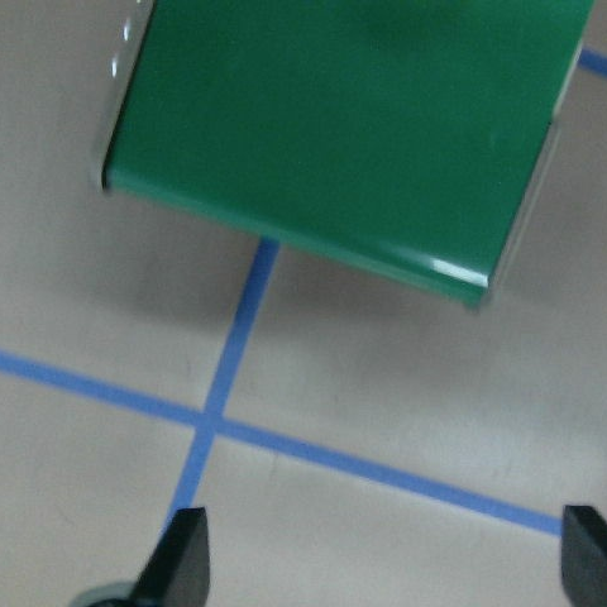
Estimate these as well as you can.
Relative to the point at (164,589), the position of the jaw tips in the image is higher.
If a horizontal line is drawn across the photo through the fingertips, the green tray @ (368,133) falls above it.
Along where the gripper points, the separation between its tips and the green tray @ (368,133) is 65 millimetres.
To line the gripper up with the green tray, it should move 3 millimetres to the left and 114 millimetres up.
